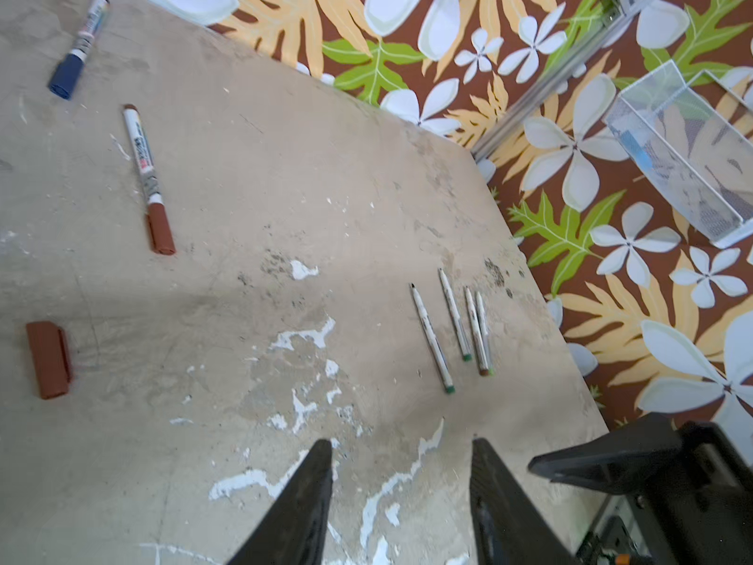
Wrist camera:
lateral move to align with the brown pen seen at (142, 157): left: 211 mm
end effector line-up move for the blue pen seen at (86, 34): left: 275 mm, up: 143 mm
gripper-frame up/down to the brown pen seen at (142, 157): up: 55 mm
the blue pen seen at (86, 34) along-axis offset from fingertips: 284 mm
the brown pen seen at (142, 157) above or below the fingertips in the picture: above
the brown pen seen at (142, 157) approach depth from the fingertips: 219 mm
